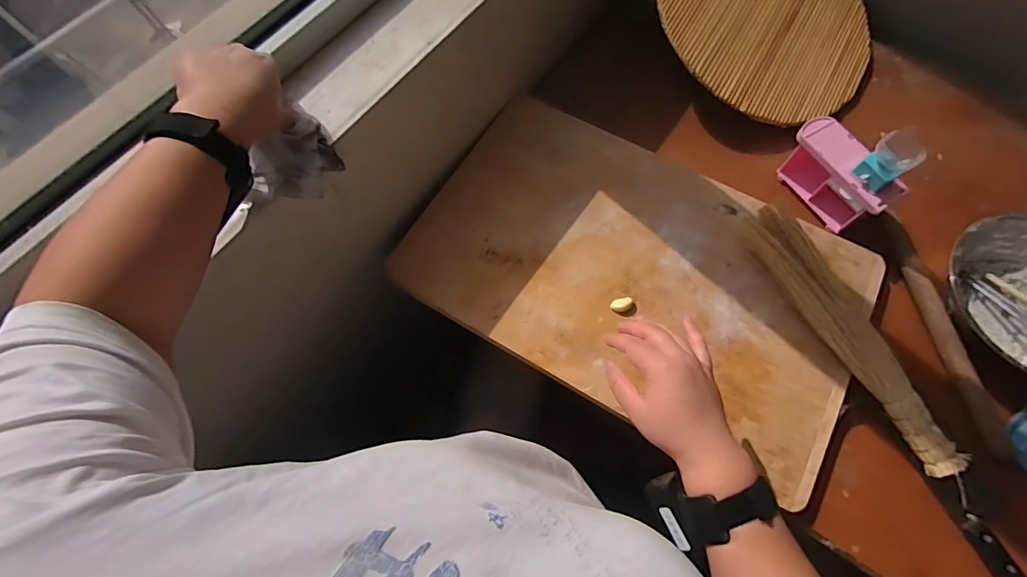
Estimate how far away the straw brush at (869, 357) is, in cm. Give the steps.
Edges: (756, 214), (962, 472)
Real size across the line of sight ≈ 41.2 cm
Apparent size = √((962 − 756)² + (472 − 214)²) = 330 px
Focal length ≈ 480 px
Distance from the camera = focal length × real size ÷ apparent size = 480 × 41.2 ÷ 330 = 59.9 cm
